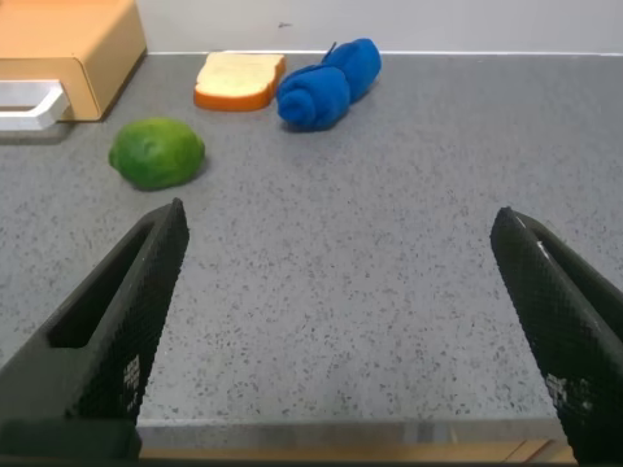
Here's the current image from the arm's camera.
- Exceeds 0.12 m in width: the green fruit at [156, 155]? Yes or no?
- no
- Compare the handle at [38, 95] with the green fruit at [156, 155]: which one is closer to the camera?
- The green fruit is nearer the lens.
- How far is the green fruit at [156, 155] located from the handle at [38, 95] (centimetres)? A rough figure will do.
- 19 cm or so.
